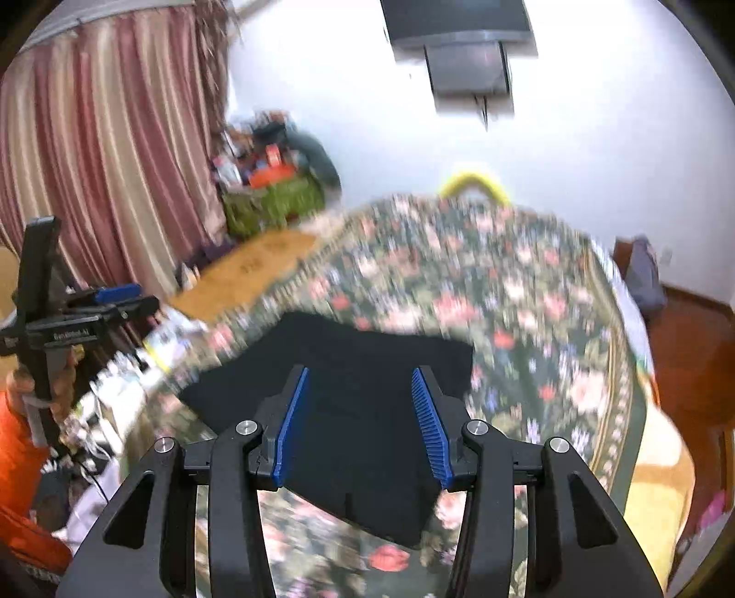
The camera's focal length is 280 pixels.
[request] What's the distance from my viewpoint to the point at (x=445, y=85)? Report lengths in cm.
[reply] 103.0
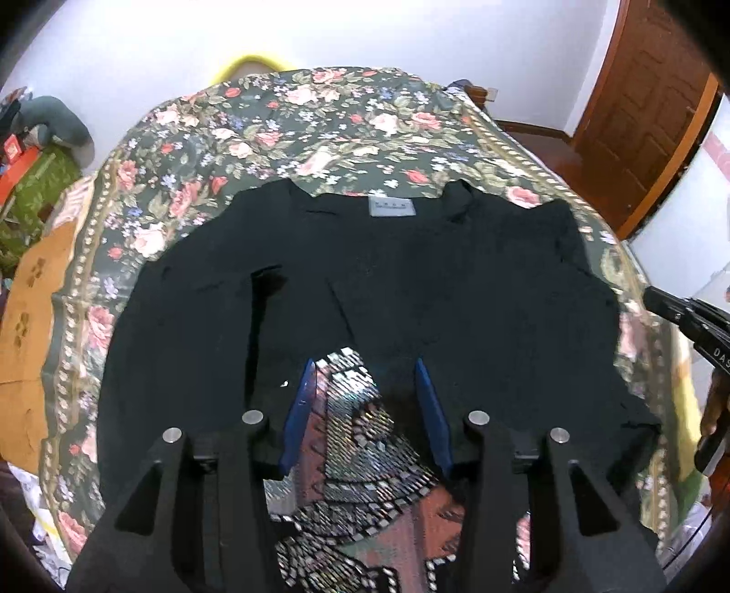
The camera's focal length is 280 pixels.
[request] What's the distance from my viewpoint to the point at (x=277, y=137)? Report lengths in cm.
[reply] 36.5
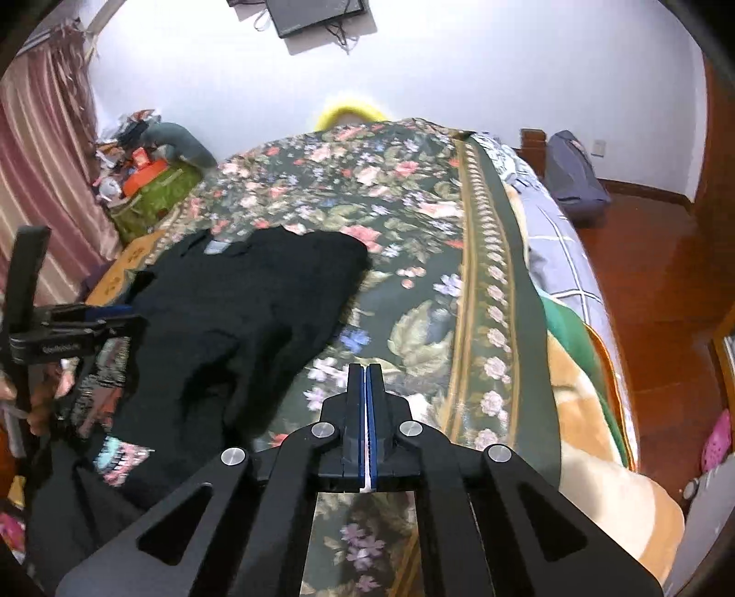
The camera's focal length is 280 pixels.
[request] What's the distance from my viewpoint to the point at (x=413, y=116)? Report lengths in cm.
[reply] 108.8
